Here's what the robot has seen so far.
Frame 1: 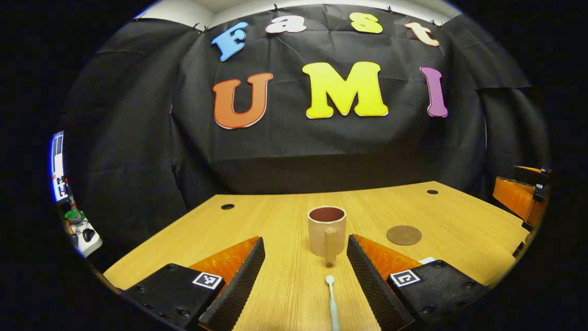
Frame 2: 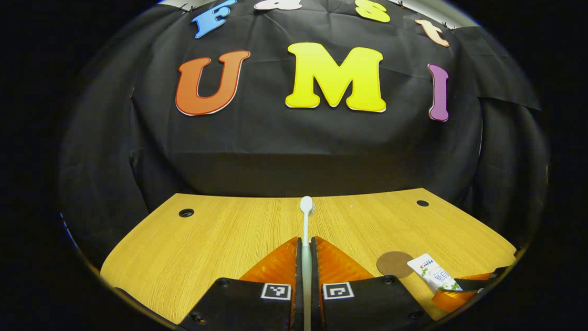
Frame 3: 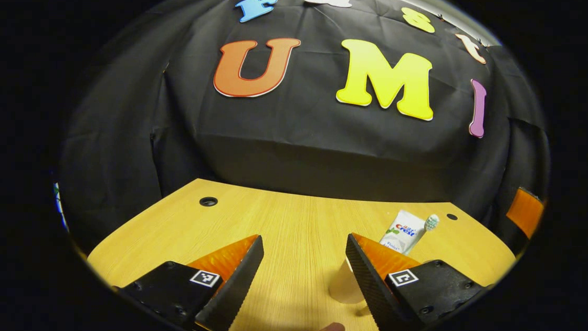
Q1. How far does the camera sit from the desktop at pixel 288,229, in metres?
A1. 0.323 metres.

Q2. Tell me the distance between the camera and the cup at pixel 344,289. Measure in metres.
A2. 0.138 metres.

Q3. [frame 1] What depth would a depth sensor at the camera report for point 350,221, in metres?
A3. 0.389 metres.

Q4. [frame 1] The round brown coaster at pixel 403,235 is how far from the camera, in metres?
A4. 0.280 metres.

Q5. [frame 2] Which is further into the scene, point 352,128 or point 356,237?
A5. Point 352,128.

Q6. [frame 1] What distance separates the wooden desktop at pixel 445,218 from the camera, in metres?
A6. 0.283 metres.

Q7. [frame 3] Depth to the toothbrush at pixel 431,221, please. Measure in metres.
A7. 0.127 metres.

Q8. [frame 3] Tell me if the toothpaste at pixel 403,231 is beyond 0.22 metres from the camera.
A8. No.

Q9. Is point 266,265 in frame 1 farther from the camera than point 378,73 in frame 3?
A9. No.

